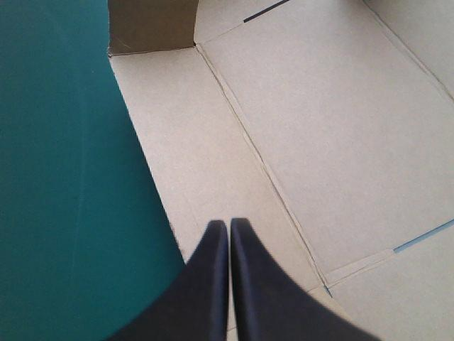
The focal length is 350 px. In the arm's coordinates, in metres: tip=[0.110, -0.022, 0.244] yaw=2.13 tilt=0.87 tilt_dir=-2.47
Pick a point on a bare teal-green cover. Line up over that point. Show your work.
Bare teal-green cover: pixel (64, 177)
Where the gripper would land: (260, 301)
Error right in the image ~ -0.196 m
Error up in the image ~ 0.130 m
Image right, in the arm's axes = (cos(yaw), sin(yaw)) = (cos(2.13), sin(2.13)) = (-0.531, 0.848)
Image up, in the arm's axes = (-sin(yaw), cos(yaw)) = (-0.848, -0.531)
Move = error right * image right + error up * image up = -0.196 * (-0.531, 0.848) + 0.130 * (-0.848, -0.531) = (-0.006, -0.235) m
New position = tip + move = (0.110, -0.022) + (-0.006, -0.235) = (0.104, -0.257) m
Length of the move = sqrt((-0.006)**2 + (-0.235)**2) = 0.235 m
Already lined up (within 0.02 m)? 0.235 >= 0.02, so no
